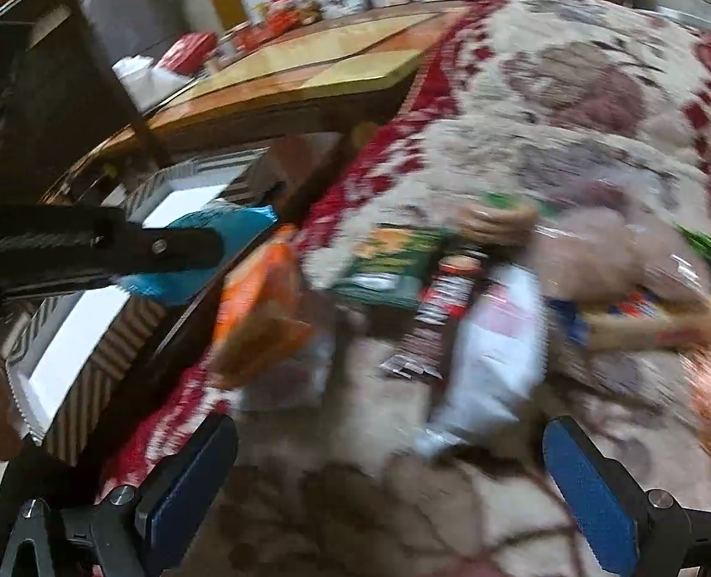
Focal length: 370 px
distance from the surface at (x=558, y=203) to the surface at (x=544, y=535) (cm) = 19.1
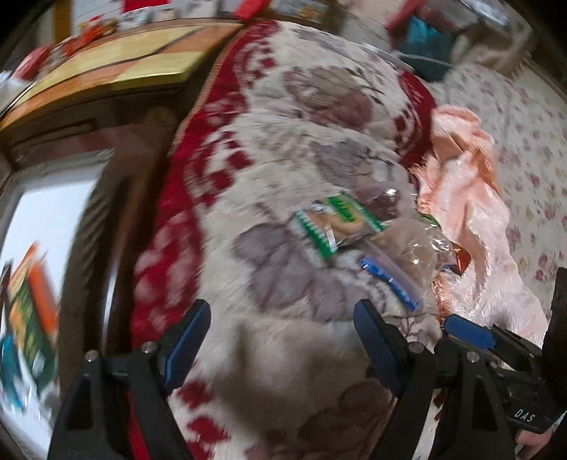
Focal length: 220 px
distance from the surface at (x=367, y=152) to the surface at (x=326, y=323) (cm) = 26.3
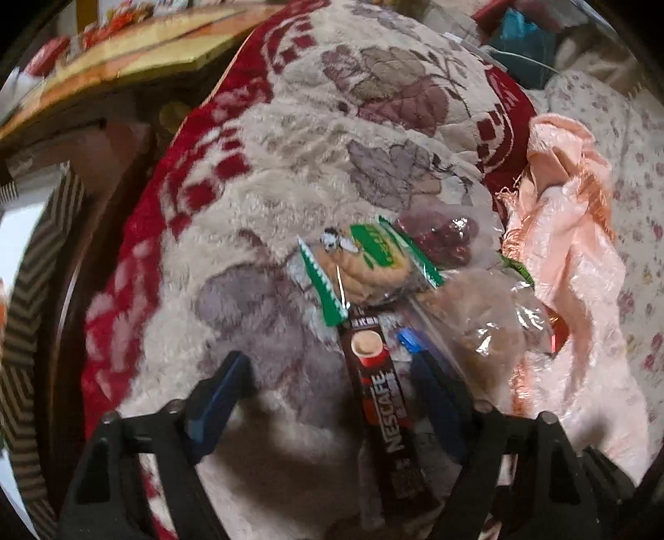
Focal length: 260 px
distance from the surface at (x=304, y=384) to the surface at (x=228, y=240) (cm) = 9.6
